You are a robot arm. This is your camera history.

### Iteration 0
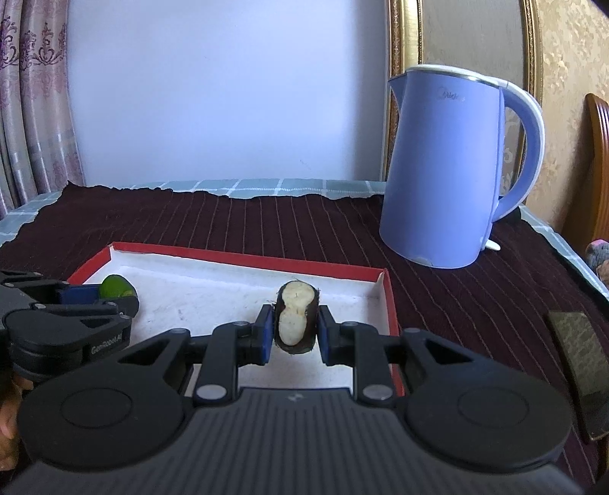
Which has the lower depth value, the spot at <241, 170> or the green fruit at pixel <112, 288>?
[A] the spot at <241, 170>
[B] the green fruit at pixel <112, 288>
[B] the green fruit at pixel <112, 288>

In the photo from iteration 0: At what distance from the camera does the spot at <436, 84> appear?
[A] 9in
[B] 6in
[A] 9in

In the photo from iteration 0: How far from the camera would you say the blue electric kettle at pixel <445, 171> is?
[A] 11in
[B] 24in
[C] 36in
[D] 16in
[A] 11in


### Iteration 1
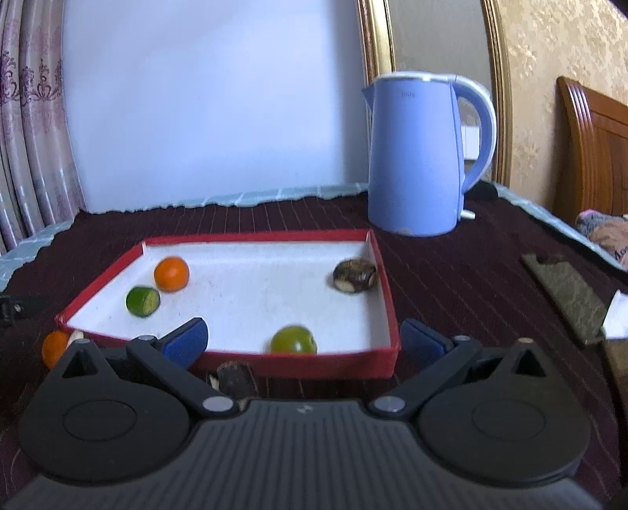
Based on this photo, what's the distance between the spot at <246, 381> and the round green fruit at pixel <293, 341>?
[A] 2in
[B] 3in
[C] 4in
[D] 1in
[A] 2in

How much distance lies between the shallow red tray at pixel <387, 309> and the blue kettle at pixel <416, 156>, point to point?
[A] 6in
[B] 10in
[B] 10in

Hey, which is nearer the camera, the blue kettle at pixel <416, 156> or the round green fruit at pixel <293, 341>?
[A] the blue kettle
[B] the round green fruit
[B] the round green fruit

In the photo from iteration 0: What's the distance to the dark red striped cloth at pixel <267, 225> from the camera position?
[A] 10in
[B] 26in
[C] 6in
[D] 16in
[D] 16in

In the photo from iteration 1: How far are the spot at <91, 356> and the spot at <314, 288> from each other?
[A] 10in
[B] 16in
[A] 10in

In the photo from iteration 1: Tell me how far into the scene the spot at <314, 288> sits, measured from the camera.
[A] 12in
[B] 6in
[A] 12in

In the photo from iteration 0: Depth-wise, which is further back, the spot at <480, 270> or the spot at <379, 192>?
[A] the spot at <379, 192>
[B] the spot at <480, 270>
[A] the spot at <379, 192>

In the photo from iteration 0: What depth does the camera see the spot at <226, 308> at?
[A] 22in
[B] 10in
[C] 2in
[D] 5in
[B] 10in

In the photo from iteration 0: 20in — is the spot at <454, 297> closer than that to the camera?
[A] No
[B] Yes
[B] Yes

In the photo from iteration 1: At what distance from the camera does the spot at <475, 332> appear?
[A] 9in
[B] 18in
[A] 9in

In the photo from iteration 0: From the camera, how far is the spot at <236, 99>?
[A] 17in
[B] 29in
[B] 29in

